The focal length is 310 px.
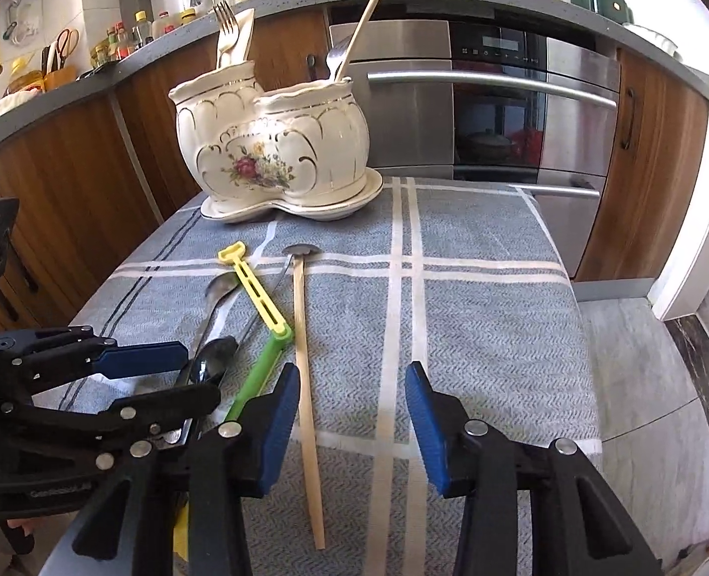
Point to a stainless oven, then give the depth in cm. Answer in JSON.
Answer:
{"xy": [494, 120], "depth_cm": 46.6}

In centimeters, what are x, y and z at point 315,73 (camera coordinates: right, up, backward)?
(-6.4, 36.1, -42.1)

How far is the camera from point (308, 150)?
0.674 ft

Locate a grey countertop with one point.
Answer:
(80, 85)

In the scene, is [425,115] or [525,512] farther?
[425,115]

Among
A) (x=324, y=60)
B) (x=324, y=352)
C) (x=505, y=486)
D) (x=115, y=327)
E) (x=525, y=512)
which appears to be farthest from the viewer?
(x=324, y=60)

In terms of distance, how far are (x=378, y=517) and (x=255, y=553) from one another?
5.5 centimetres

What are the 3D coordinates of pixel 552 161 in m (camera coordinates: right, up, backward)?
(0.412, 0.266, -0.501)

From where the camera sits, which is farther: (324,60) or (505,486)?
(324,60)

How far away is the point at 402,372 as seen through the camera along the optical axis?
0.15 metres

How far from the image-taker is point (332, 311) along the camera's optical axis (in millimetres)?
186

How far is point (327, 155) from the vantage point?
21.1cm

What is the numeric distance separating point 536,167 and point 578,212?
17.3 centimetres

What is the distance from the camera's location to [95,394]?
0.490 feet

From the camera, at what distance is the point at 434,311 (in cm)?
17.6

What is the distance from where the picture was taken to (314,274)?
0.705 feet

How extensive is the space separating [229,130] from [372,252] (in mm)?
153

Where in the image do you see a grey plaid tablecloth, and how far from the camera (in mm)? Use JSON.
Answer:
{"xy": [494, 319], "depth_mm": 164}

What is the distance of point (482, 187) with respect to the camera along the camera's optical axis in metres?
0.28

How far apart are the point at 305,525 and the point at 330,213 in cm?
21.2
